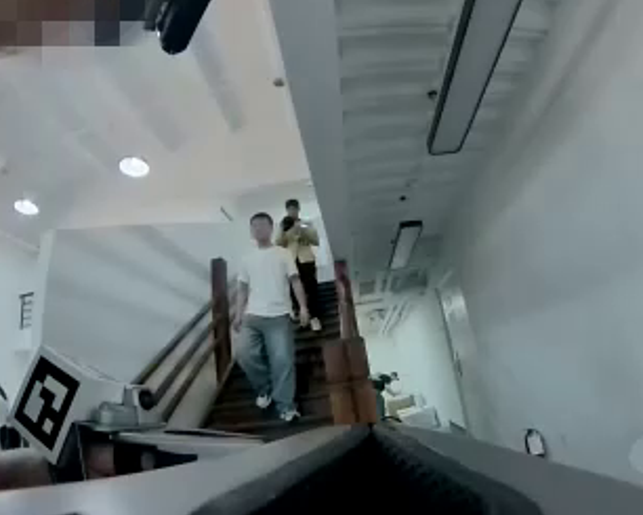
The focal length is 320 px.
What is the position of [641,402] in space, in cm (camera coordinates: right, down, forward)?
(138.2, 63.6, 88.4)

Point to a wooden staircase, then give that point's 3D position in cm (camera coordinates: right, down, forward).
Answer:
(335, 373), at (4.1, 40.8, 108.4)

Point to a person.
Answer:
(263, 310)

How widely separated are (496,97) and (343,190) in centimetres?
118.9

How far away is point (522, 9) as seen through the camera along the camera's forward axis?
1125 millimetres

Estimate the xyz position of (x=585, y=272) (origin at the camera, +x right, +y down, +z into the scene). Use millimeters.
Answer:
(1318, 61, 1268)

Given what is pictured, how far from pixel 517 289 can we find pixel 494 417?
1.505 meters

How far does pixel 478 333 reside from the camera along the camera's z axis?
2.871 meters

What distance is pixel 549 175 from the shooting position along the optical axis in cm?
146.5

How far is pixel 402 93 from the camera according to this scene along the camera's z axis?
1662 mm

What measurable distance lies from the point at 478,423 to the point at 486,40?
3.691 meters

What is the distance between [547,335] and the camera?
5.456 ft

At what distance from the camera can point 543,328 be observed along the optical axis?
1708 mm

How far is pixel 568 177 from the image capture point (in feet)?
4.271

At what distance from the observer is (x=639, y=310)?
0.919 meters

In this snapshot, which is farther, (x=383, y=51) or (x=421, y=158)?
(x=421, y=158)

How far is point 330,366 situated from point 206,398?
2076 mm

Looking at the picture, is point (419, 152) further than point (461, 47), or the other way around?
point (419, 152)

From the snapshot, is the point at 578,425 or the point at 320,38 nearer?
the point at 320,38
